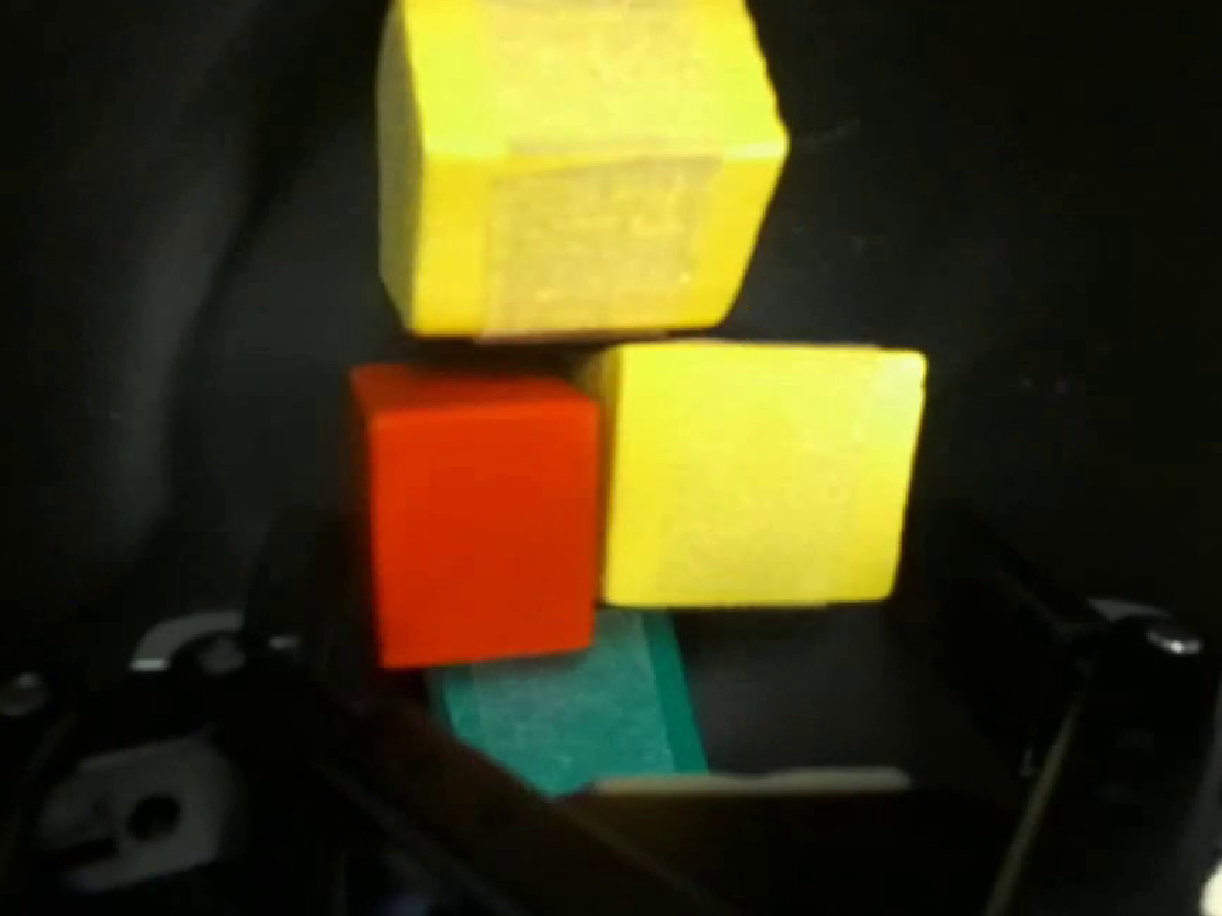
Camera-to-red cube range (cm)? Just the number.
13
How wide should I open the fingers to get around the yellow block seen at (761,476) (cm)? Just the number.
4
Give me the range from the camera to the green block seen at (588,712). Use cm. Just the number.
14
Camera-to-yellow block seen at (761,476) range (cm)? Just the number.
13
